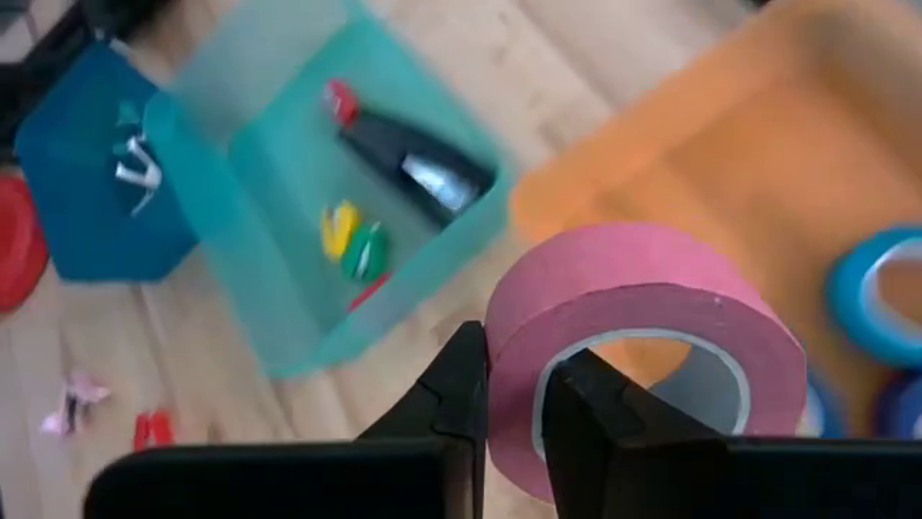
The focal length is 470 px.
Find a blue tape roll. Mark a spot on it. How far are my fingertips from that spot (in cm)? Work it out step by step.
Where the fingertips would meet: at (512, 340), depth: about 10.9 cm
Blue tape roll: at (879, 330), depth: about 20.7 cm
Ahead = object depth - fingertip depth = 20.7 - 10.9 = 9.8 cm
Right of the fingertips: about 17.4 cm
Down from the fingertips: about 1.3 cm
Straight-line distance = sqrt(ahead^2 + right^2 + down^2) = sqrt(9.8^2 + 17.4^2 + 1.3^2) = 20.0 cm
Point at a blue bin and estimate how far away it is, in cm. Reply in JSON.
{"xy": [110, 244], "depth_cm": 34.9}
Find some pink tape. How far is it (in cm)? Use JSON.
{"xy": [610, 278], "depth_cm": 8.2}
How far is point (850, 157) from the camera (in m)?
0.24
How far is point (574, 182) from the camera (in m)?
0.26
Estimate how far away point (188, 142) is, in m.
0.38
